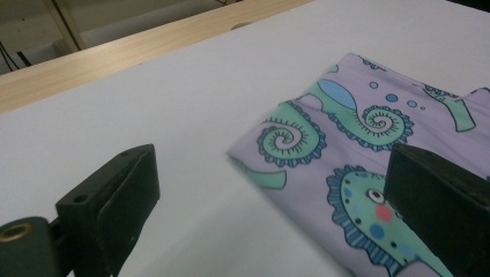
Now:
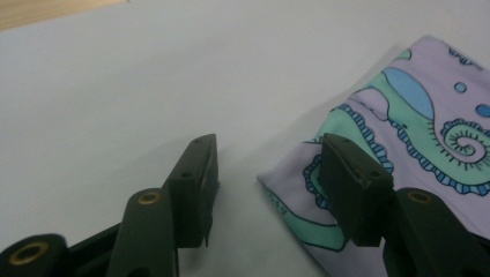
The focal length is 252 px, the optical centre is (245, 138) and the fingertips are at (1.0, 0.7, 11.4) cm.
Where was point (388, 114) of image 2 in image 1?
[322, 109]
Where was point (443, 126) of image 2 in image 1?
[363, 112]
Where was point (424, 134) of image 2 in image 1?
[350, 118]
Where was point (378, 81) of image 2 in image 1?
[314, 89]
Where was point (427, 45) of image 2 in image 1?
[348, 60]
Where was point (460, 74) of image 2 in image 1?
[372, 76]
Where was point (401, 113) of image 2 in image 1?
[332, 108]
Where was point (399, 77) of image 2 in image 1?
[329, 85]
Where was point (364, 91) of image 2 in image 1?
[304, 97]
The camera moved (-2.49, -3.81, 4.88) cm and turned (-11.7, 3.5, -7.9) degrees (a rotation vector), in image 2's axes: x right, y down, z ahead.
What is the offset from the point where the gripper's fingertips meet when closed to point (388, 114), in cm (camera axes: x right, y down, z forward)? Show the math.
Same point in image 1: (322, 109)
Lens distortion: small
Corrected for the turn = (322, 109) rotated by (11.7, -3.5, 7.9) degrees = (315, 66)
Disparity in x = 315 - 388 = -73 px
Pixels from centre = 315 - 245 = 70 px
Depth = (focal length × move right - pixels from centre × move ahead) / disparity = (252 × (-2.49) - 70 × 4.88) / (-73) = (-627.48 - 341.6) / (-73) = -969.08 / (-73) = 13.3 cm
Right of the camera ≈ 7.7 cm
Down from the camera ≈ -1.3 cm
Offset = (right, down, depth) - fingertips = (7.7, -1.3, 13.3) - (1.0, 0.7, 11.4) = (6.7, -2.0, 1.9) cm
If I closed now, would that point be between the fingertips? no
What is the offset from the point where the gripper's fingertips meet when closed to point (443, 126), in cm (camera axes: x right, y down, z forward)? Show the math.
Same point in image 1: (363, 112)
Lens distortion: small
Corrected for the turn = (363, 112) rotated by (11.7, -3.5, 7.9) degrees = (355, 76)
Disparity in x = 355 - 443 = -88 px
Pixels from centre = 355 - 245 = 110 px
Depth = (focal length × move right - pixels from centre × move ahead) / disparity = (252 × (-2.49) - 110 × 4.88) / (-88) = (-627.48 - 536.8) / (-88) = -1164.28 / (-88) = 13.2 cm
Right of the camera = (x - centre x) × depth / focal length = (443 - 245) × 13.2 / 252 = 10.4 cm
Down from the camera = (y - centre y) × depth / focal length = (126 - 138) × 13.2 / 252 = -0.6 cm
Offset = (right, down, depth) - fingertips = (10.4, -0.6, 13.2) - (1.0, 0.7, 11.4) = (9.4, -1.3, 1.8) cm
If I closed now, would that point be between the fingertips? no
